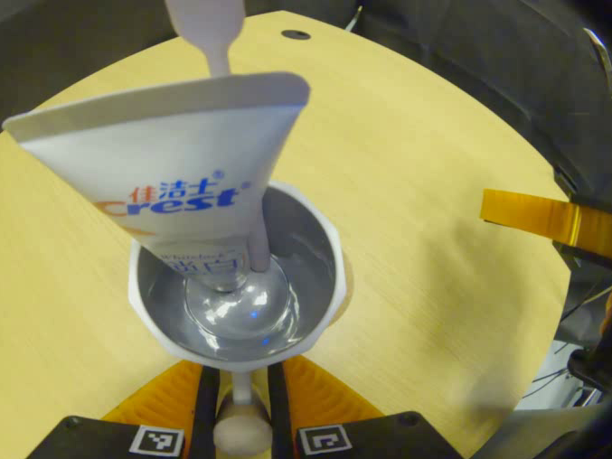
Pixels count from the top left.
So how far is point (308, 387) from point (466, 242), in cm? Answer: ~27.7 cm
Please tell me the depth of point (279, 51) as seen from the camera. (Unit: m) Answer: I'd estimate 0.419 m.
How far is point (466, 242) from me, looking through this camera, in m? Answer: Estimated at 0.298 m.
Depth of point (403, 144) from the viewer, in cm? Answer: It's 35.0 cm away.
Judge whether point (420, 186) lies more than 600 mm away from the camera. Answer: no
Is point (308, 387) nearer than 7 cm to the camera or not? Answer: no
